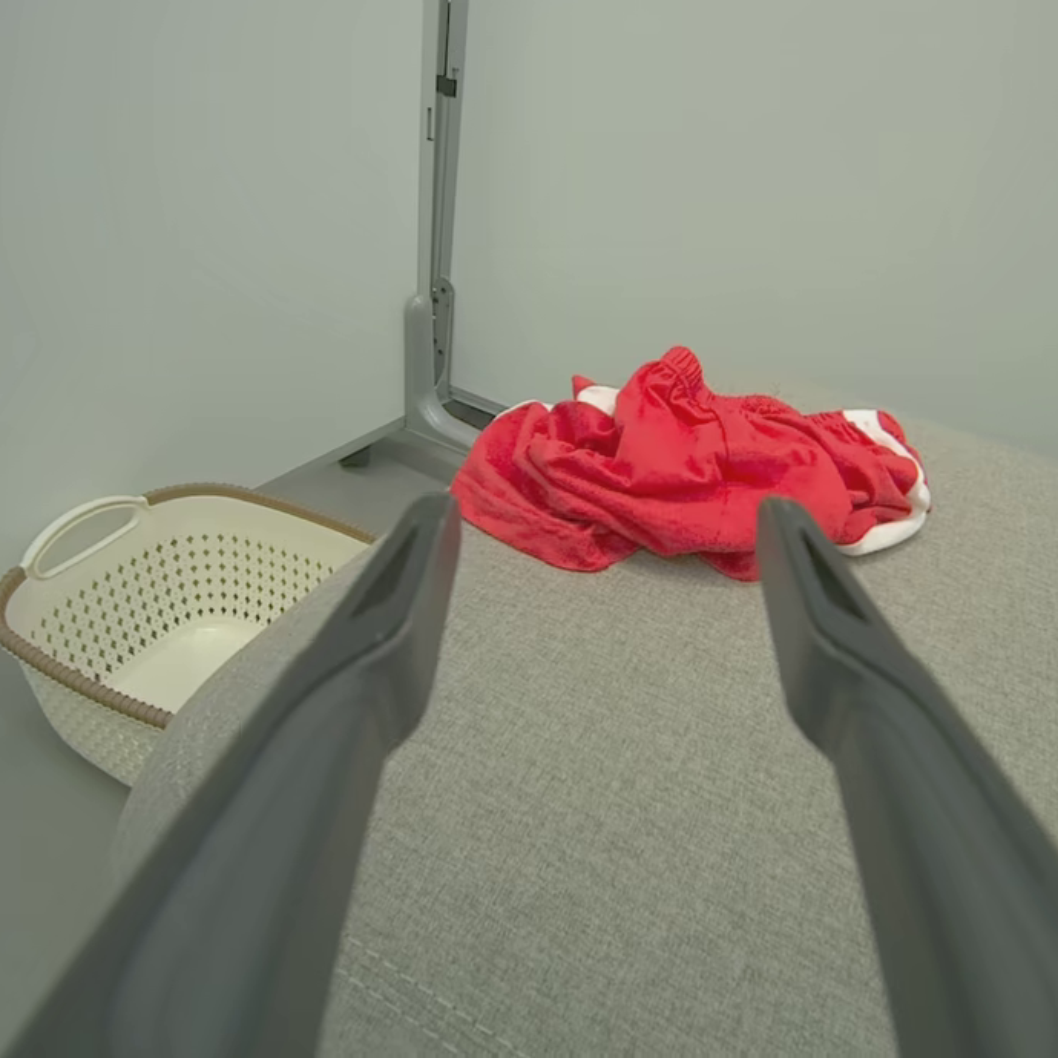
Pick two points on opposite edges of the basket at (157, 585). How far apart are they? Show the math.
Real size ≈ 24.5 cm
Opposite edges: (39, 704), (252, 492)
Apparent size = √((252 − 39)² + (704 − 492)²) = 301 px
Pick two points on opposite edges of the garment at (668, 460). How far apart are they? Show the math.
Real size ≈ 22.4 cm
Opposite edges: (473, 450), (928, 475)
Apparent size = √((928 − 473)² + (475 − 450)²) = 456 px
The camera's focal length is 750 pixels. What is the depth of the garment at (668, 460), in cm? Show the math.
Depth = focal length × real size ÷ apparent size = 750 × 22.4 ÷ 456 = 36.8 cm
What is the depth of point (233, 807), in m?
0.06
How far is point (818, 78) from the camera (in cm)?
75.6
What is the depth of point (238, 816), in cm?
6.1
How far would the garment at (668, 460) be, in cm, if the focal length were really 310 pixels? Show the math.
Depth = focal length × real size ÷ apparent size = 310 × 22.4 ÷ 456 = 15.2 cm
